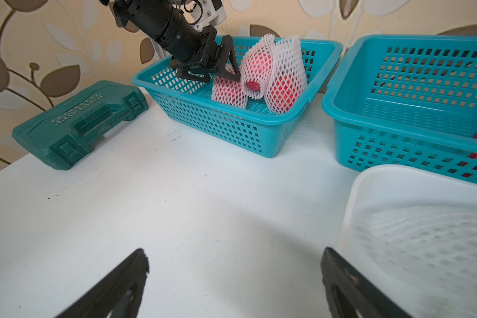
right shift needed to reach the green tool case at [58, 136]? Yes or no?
No
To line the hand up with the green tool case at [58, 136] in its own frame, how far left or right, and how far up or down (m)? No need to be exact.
left 0.35; down 0.04
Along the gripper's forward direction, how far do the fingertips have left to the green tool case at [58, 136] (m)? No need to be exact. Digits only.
0.28
